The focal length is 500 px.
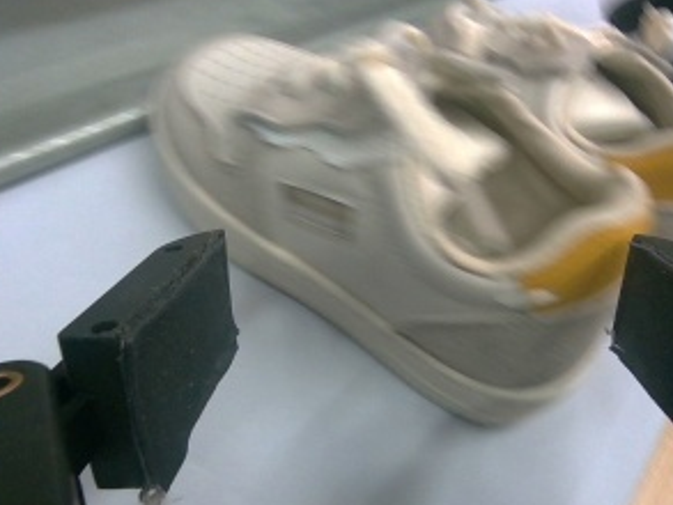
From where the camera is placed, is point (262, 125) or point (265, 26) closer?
point (262, 125)

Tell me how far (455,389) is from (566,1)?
325mm

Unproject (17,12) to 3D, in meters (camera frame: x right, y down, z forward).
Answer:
(-0.133, -0.101, 0.218)

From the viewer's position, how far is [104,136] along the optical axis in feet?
0.59

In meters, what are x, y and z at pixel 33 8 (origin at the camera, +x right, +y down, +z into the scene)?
(-0.129, -0.104, 0.221)

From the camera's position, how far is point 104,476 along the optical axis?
0.07 meters

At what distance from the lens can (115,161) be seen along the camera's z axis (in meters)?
0.18

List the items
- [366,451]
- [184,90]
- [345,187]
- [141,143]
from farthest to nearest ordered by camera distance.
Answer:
[141,143] > [184,90] > [366,451] > [345,187]

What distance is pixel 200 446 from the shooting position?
0.417ft

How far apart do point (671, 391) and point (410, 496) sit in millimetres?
73

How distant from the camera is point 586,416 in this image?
5.73 inches

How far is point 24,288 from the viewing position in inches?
5.76

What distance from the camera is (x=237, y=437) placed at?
0.13m

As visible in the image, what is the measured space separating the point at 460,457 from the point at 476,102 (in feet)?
0.31

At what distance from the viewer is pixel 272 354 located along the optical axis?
145mm

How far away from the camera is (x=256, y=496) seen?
4.80 inches

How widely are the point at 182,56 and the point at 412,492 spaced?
7.51 inches

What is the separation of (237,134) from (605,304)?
10.0cm

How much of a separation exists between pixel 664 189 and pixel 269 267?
11.0 centimetres

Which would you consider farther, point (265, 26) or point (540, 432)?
point (265, 26)

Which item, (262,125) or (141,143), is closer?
(262,125)

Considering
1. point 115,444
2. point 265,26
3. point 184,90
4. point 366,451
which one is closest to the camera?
point 115,444

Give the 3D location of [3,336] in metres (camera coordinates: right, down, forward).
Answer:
(-0.086, 0.022, 0.137)
